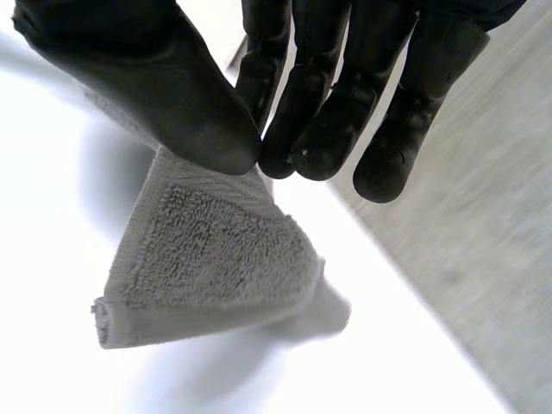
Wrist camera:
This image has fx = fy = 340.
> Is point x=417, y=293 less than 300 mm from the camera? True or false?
false
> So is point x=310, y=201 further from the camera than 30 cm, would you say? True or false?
true
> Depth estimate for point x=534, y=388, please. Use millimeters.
497 mm
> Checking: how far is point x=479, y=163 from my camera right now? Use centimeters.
55.0 cm
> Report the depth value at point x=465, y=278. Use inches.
22.1 in
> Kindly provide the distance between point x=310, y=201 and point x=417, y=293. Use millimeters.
254 mm
